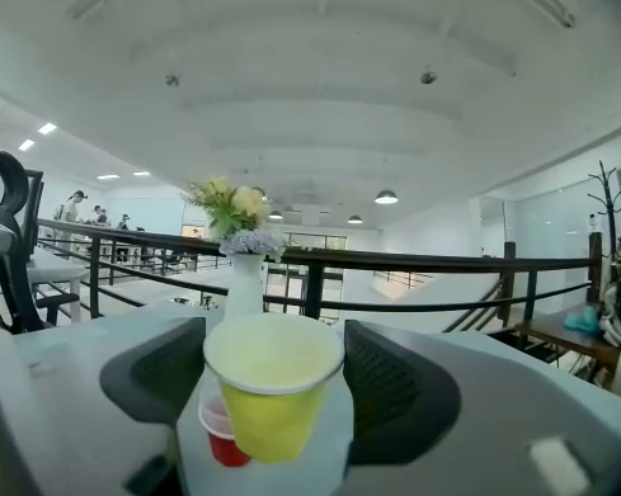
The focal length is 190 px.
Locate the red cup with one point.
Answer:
[219, 431]

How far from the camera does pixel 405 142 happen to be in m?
3.878

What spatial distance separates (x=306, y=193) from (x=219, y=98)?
13.241ft

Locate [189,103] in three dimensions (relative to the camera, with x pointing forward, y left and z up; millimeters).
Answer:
(2510, 2132, 2675)

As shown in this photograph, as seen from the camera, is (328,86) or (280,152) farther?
(280,152)

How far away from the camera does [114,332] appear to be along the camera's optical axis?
1.038 feet

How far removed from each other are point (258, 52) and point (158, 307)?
10.487 ft

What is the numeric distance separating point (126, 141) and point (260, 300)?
3.837 metres

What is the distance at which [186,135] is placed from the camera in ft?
10.408

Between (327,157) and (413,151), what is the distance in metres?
2.141

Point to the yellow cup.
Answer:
[273,401]

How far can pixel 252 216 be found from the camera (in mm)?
385

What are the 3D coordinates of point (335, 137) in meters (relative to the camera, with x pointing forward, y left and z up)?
(3.954, -0.639, 2.455)

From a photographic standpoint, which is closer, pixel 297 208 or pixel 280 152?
pixel 280 152

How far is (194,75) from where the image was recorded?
1950 millimetres

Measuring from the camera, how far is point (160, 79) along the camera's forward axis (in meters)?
1.752

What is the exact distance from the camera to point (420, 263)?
32.35 inches

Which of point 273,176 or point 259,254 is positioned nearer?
point 259,254

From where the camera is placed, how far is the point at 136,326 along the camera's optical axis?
386 mm
